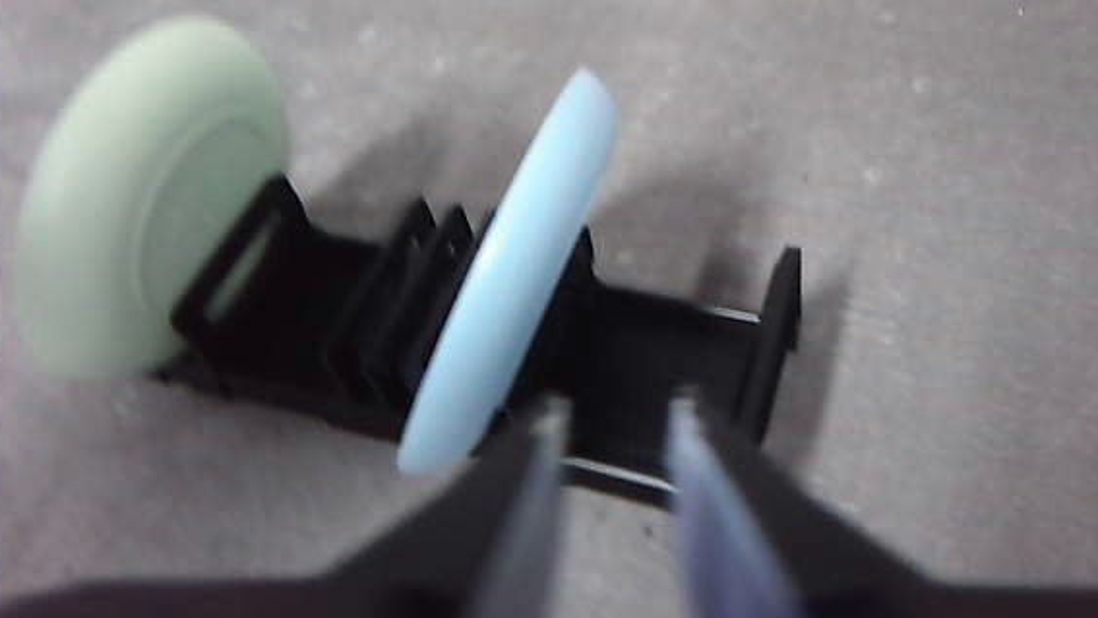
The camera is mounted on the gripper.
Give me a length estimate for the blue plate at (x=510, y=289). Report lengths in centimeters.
Roughly 17.7 cm.
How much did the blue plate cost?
The photo can't show what the blue plate cost, so I can't tell.
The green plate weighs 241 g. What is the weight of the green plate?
241 g
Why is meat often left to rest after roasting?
Resting helps the meat keep its juices when it is cut.
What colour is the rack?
The rack is black.
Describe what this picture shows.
A blue plate stands in a rack with a green plate leaning at its left end, on a greyish surface, with blurry gripper fingers in the foreground.
